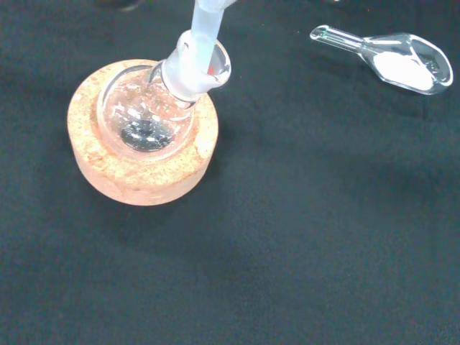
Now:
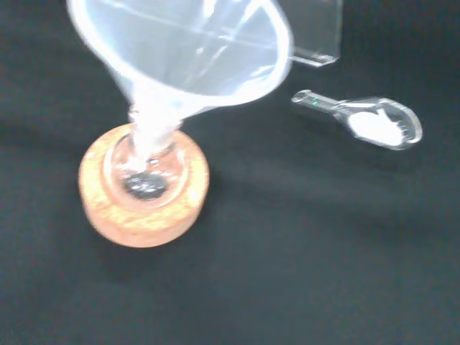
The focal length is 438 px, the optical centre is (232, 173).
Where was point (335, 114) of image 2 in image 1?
[359, 53]
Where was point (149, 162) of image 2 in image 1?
[150, 106]
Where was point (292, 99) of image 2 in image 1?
[311, 35]
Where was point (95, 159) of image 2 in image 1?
[84, 102]
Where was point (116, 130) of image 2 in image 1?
[107, 68]
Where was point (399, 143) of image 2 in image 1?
[430, 87]
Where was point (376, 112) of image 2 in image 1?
[404, 51]
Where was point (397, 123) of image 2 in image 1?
[427, 64]
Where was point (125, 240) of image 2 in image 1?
[126, 196]
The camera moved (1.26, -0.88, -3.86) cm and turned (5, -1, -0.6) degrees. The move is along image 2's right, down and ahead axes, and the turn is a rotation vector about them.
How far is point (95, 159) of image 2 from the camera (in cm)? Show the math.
In image 1: (84, 102)
Lens distortion: small
Without the rotation = (84, 102) rotated by (-5, 1, 0.6) degrees = (94, 140)
Disparity in y = 140 - 159 = -19 px
Pixels from centre = 140 - 173 = -33 px
Depth = (focal length × move down - pixels from centre × move ahead) / disparity = (438 × (-0.88) - (-33) × (-3.86)) / (-19) = (-385.44 - 127.38) / (-19) = -512.82 / (-19) = 27.0 cm
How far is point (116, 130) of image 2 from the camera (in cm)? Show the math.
In image 1: (107, 68)
Lens distortion: small
Without the rotation = (107, 68) rotated by (-5, 1, 0.6) degrees = (118, 107)
Disparity in y = 107 - 130 = -23 px
Pixels from centre = 107 - 173 = -66 px
Depth = (focal length × move down - pixels from centre × move ahead) / disparity = (438 × (-0.88) - (-66) × (-3.86)) / (-23) = (-385.44 - 254.76) / (-23) = -640.2 / (-23) = 27.8 cm
